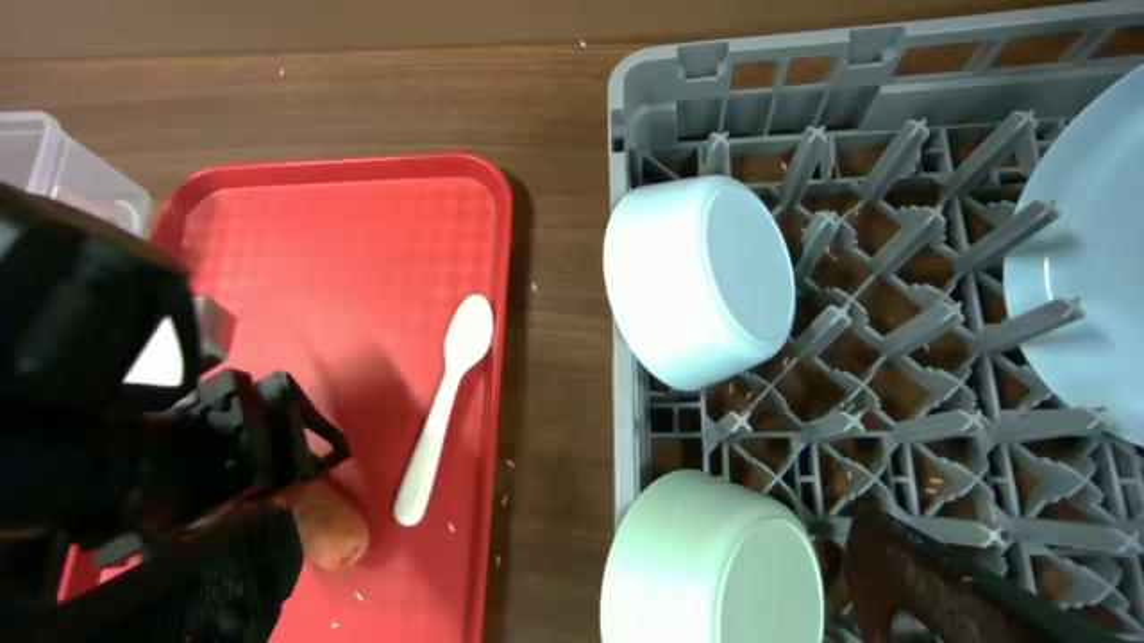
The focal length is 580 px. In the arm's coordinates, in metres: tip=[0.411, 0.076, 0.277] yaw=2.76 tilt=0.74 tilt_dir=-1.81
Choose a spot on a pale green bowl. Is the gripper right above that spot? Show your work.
Pale green bowl: pixel (715, 563)
Spot straight below the gripper: (616, 511)
Offset right in the image ≈ 0.041 m
Offset up in the image ≈ -0.020 m
Image right, in the arm's axes = (cos(yaw), sin(yaw)) = (cos(2.76), sin(2.76)) = (-0.928, 0.372)
Image up, in the arm's axes = (-sin(yaw), cos(yaw)) = (-0.372, -0.928)
Move = offset right × image right + offset up × image up = 0.041 × (-0.928, 0.372) + (-0.020) × (-0.372, -0.928) = (-0.031, 0.034) m
New position = tip + move = (0.411, 0.076) + (-0.031, 0.034) = (0.380, 0.110) m
Length of the move = √((-0.031)² + 0.034²) = 0.046 m
Lined up (within 0.02 m)? 0.046 ≥ 0.02, so no
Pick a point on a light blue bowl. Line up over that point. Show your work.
Light blue bowl: pixel (701, 275)
Spot straight below the gripper: (616, 511)
Offset right in the image ≈ 0.042 m
Offset up in the image ≈ 0.104 m
Image right, in the arm's axes = (cos(yaw), sin(yaw)) = (cos(2.76), sin(2.76)) = (-0.928, 0.372)
Image up, in the arm's axes = (-sin(yaw), cos(yaw)) = (-0.372, -0.928)
Move = offset right × image right + offset up × image up = 0.042 × (-0.928, 0.372) + 0.104 × (-0.372, -0.928) = (-0.078, -0.081) m
New position = tip + move = (0.411, 0.076) + (-0.078, -0.081) = (0.333, -0.005) m
Length of the move = √((-0.078)² + (-0.081)²) = 0.112 m
Lined up to begin with (within 0.02 m)? 0.112 ≥ 0.02, so no
